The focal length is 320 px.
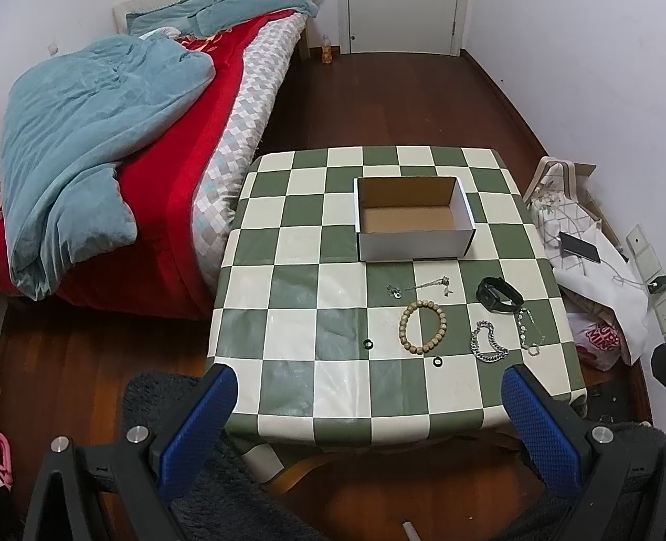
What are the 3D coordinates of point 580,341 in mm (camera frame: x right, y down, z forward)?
(694, 205, 699)

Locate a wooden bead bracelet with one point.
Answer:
(423, 328)

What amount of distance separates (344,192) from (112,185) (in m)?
0.485

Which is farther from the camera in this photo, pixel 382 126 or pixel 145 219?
pixel 382 126

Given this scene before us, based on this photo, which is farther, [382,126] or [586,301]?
[382,126]

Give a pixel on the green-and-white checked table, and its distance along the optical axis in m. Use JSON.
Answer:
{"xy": [313, 336], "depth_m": 0.457}

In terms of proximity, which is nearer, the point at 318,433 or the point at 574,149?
the point at 318,433

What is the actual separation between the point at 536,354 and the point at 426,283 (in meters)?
0.207

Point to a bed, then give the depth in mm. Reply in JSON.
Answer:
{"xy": [155, 152], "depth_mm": 671}

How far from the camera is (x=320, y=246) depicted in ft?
1.773

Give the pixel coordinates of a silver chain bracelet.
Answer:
(489, 343)

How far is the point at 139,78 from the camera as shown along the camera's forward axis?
2.395 ft

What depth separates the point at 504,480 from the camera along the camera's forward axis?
63.2 cm

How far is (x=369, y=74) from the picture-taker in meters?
1.832

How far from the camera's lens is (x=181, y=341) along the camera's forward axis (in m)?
0.949

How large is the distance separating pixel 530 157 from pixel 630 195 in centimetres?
69.0

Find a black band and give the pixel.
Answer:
(499, 292)

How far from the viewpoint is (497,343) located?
418 mm

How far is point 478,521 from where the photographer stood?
581 millimetres

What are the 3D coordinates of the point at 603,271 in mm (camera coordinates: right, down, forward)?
(778, 0, 689)

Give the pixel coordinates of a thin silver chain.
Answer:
(530, 333)

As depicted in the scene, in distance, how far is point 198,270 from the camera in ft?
2.090

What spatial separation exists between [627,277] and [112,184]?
4.355ft
